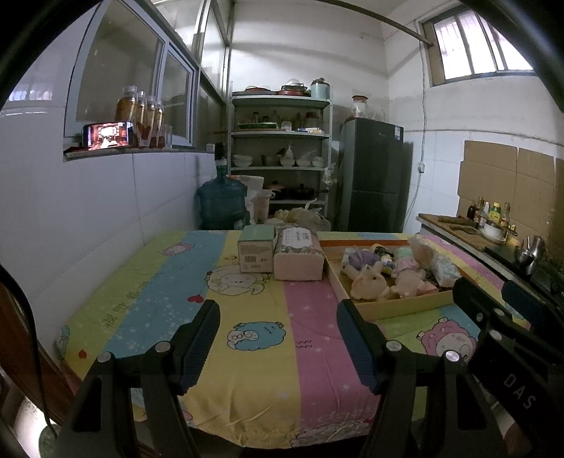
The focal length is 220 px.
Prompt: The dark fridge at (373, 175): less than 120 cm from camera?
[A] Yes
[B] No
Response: B

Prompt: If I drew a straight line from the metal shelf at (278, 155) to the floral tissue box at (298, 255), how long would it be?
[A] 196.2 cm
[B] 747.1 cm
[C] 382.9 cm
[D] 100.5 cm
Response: A

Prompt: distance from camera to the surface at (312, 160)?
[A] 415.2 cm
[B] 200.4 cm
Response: B

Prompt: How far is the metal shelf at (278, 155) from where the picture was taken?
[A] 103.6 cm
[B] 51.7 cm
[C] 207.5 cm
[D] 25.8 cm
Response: C

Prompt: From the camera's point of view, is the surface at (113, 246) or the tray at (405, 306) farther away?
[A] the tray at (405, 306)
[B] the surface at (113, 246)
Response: B

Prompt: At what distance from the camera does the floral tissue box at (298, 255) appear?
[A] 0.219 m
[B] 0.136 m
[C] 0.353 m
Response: C

